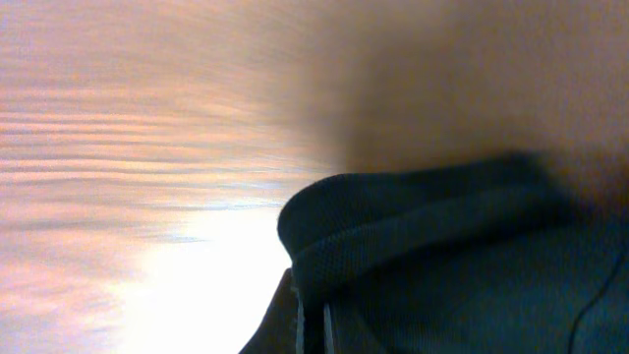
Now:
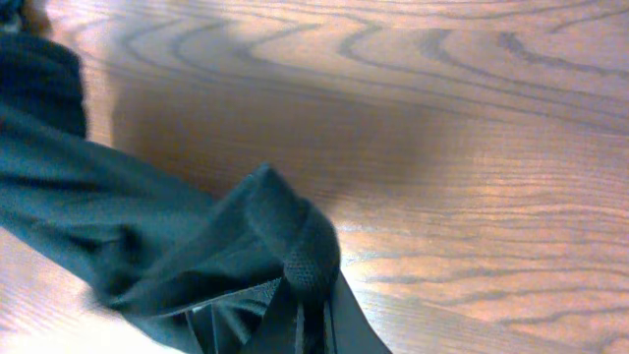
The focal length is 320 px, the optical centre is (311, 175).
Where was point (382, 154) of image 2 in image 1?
[445, 61]
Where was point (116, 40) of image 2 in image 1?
out of view
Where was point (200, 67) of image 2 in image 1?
out of view
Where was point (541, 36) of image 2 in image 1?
out of view
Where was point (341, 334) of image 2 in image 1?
on the gripper
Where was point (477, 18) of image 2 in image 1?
out of view
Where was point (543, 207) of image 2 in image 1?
out of view
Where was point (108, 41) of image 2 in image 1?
out of view
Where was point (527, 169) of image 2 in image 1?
out of view
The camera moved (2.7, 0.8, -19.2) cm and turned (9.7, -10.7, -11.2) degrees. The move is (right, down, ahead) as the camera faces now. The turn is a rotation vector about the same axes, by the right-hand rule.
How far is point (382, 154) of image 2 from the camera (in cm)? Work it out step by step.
In image 1: (445, 61)
Lens distortion: small
With the camera's turn undone = (445, 61) rotated by (-9.7, 10.7, 11.2) degrees = (531, 146)
Shift in x = 531 - 382 = 149 px
Pixels from centre = 531 - 311 = 220 px
Depth = (focal length * move right - pixels from centre * move ahead) / shift = (320 * 2.7 - 220 * (-19.2)) / 149 = (864 - (-4224)) / 149 = 5088 / 149 = 34.1 cm
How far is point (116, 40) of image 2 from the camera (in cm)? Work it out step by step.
In image 1: out of view, so can't triangulate
Depth by eye ~ 47.2 cm
